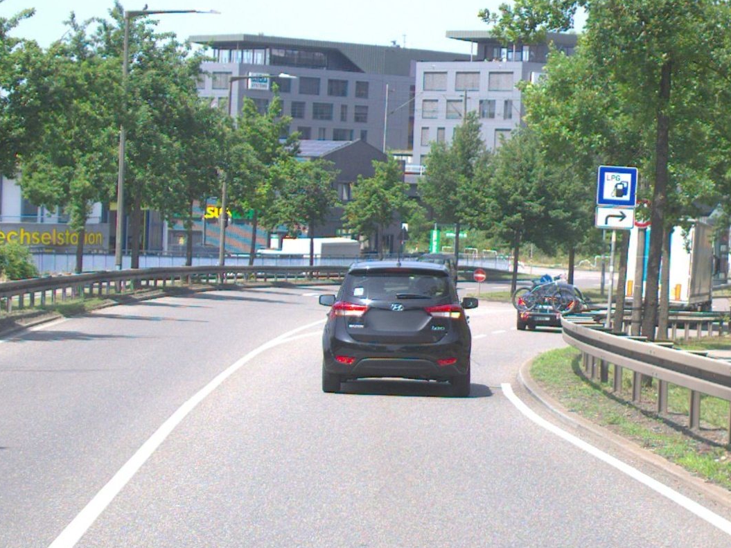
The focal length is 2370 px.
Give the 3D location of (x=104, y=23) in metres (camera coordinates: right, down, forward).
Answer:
(-8.62, -8.22, 78.69)

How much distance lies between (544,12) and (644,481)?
38.5 ft

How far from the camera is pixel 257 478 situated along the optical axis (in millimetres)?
16683

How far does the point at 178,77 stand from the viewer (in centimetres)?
7745

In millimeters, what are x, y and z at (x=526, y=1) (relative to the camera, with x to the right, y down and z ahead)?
(1878, -3145, 27623)

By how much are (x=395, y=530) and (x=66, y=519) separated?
76.6 inches

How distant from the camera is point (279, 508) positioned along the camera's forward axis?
48.1ft

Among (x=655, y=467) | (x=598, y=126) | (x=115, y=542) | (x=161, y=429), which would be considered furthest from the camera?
(x=598, y=126)

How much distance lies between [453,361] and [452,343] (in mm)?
193

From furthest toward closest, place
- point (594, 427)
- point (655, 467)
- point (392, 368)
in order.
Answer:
point (392, 368)
point (594, 427)
point (655, 467)

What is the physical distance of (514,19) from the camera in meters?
27.6

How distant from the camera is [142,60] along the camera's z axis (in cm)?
6587

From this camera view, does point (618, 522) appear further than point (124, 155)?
No

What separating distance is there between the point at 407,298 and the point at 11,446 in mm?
9093

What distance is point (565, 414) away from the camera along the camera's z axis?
24.5 m

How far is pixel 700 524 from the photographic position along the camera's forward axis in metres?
14.2

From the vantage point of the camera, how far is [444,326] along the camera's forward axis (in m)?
27.0

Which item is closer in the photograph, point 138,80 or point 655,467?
point 655,467

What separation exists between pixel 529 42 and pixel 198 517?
1476cm

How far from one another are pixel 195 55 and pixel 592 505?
210 feet

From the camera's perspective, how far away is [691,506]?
15.1 metres

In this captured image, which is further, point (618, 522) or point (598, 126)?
point (598, 126)

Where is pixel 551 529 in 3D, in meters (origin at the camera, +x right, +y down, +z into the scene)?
(1.08, 1.47, 13.74)
